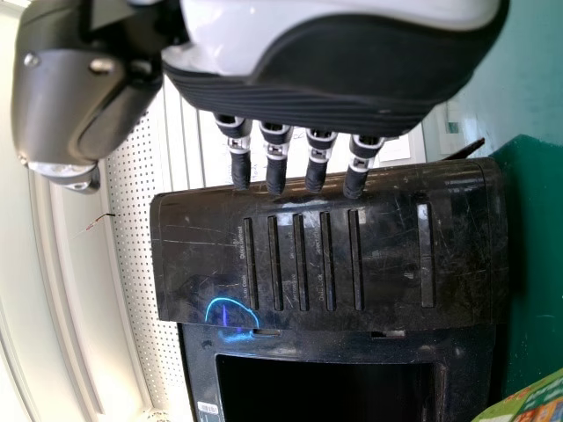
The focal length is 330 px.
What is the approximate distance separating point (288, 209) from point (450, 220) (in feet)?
0.331

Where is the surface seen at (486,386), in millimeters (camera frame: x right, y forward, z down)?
(127, 192, 128)

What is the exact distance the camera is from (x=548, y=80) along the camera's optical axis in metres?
0.125

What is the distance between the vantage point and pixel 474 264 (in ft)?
0.592

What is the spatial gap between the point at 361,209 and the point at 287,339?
108 millimetres

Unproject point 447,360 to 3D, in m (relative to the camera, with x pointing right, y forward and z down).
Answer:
(0.096, 0.198, 0.105)

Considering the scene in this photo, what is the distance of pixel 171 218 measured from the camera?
9.22 inches

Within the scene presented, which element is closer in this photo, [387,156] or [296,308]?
[296,308]

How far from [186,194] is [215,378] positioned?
0.149m

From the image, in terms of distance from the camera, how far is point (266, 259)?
0.212m

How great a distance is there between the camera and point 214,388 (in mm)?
240

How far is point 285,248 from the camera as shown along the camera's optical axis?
209mm

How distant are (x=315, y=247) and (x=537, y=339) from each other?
14.5 centimetres

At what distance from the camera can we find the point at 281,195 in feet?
0.696

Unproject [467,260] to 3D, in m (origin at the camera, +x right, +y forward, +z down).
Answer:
(0.096, 0.181, 0.032)

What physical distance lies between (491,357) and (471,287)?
62 mm

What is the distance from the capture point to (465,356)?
0.640 ft

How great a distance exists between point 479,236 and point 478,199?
0.023 metres

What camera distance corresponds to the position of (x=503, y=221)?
176mm

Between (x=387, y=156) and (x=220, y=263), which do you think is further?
(x=387, y=156)

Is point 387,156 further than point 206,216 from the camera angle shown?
Yes
